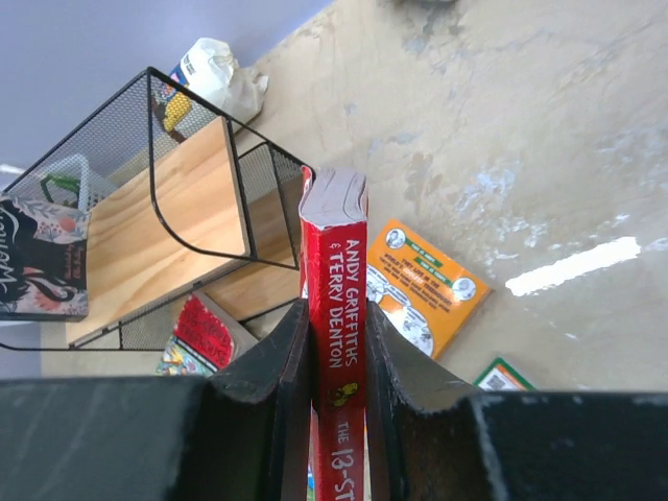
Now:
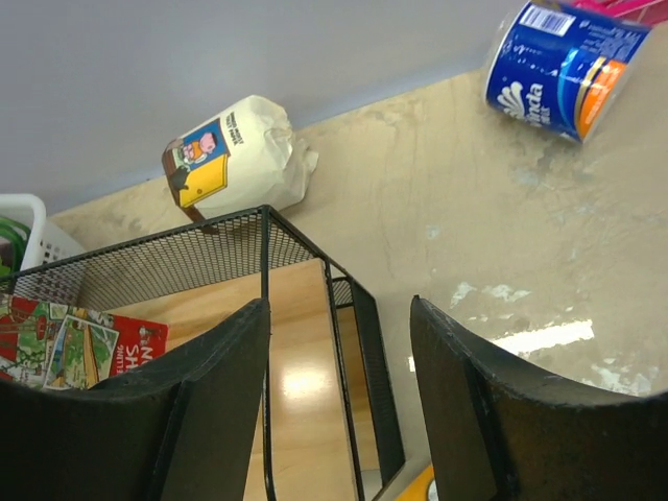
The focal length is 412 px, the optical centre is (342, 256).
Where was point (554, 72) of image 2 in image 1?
out of view
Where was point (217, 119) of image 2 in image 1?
[180, 62]
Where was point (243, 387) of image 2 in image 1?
on the gripper
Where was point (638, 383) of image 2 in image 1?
[504, 177]
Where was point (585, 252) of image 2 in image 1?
[461, 88]
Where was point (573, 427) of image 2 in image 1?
on the gripper
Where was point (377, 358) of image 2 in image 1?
hidden
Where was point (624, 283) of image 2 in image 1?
[492, 103]
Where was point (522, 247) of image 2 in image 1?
[415, 100]
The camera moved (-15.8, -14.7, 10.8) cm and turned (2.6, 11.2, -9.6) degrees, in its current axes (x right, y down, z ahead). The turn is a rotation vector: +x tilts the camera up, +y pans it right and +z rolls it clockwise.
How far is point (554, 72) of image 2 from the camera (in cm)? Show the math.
Same point in image 1: out of view, so can't triangulate
Depth: about 34.3 cm
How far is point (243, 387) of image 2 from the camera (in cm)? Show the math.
Same point in image 1: it moves with the camera, so can't triangulate
Depth: about 10.9 cm
